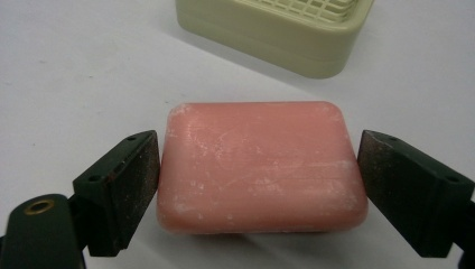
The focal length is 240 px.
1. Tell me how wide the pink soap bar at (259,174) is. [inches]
2 inches
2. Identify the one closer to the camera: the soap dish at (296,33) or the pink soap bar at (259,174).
The pink soap bar
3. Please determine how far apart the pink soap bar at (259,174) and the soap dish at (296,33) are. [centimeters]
9 centimeters
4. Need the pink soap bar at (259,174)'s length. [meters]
0.07 meters
